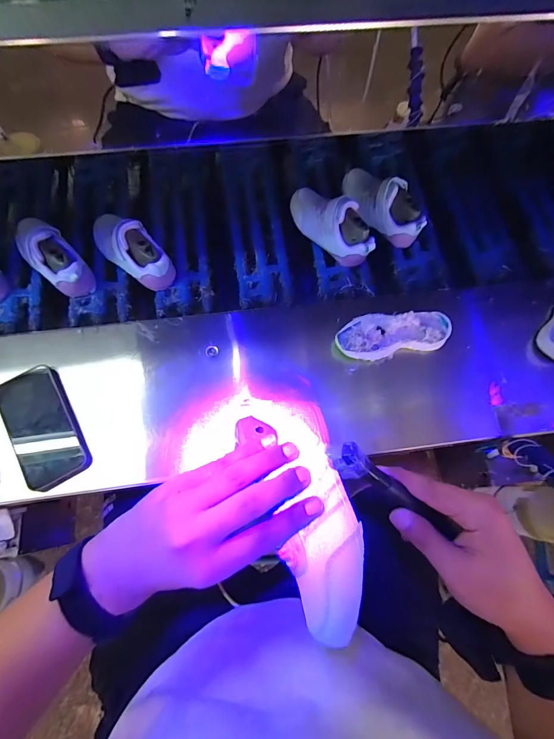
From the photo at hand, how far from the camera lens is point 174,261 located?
25.05 inches

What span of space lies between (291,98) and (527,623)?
3.611ft

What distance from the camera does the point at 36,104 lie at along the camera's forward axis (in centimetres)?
108.7

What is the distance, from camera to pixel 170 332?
556 mm

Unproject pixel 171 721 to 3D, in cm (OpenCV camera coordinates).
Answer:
(-8.8, 29.4, 29.6)

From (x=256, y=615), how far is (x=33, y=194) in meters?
0.792

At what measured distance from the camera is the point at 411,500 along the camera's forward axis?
0.289 metres

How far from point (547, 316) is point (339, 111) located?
27.21 inches

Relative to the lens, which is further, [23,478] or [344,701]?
[23,478]

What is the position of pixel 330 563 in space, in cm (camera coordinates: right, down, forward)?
(3.6, 12.9, 23.6)

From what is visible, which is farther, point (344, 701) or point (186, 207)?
point (186, 207)

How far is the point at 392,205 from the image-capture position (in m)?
0.609

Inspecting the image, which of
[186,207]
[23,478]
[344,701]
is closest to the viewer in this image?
[344,701]

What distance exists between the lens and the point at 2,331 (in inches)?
23.07

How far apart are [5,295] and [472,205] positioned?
0.884 meters

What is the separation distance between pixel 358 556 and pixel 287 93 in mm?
1061

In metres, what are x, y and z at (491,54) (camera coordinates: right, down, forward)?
(0.422, -0.619, 0.698)

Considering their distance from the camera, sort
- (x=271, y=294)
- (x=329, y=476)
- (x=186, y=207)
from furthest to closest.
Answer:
1. (x=186, y=207)
2. (x=271, y=294)
3. (x=329, y=476)

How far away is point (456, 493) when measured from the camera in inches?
11.09

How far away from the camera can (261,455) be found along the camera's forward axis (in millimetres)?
254

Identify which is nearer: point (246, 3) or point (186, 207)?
point (246, 3)

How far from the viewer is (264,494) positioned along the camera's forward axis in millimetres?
232

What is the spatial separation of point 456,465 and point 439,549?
0.479 metres
